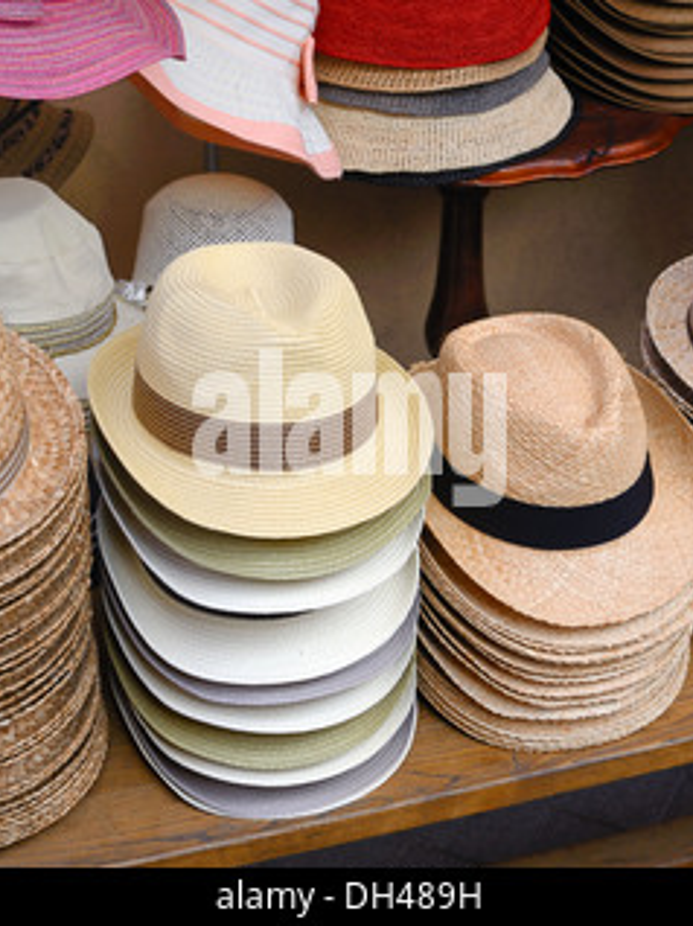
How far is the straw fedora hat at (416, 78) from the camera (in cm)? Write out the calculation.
Endpoints: (315, 79), (539, 54)
Actual size: about 38.1 cm
Size in the image = sqrt((539 - 315)^2 + (79 - 54)^2) = 225 px
Focal length: about 1450 px
Depth = focal length * actual size / size in the image = 1450 * 38.1 / 225 = 245.5 cm
